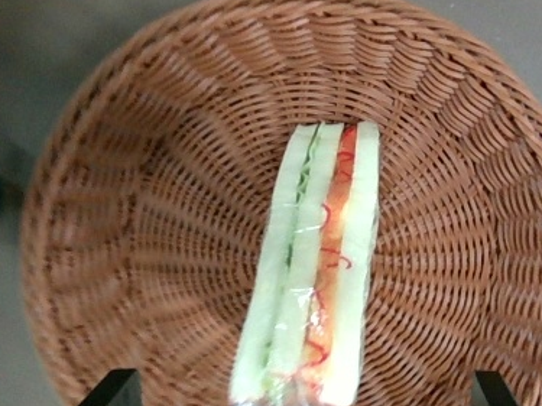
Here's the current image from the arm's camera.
Operator: Determine how far the end effector tips are from the basket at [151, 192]. [centimeters] Just the number.
Robot: 19.8
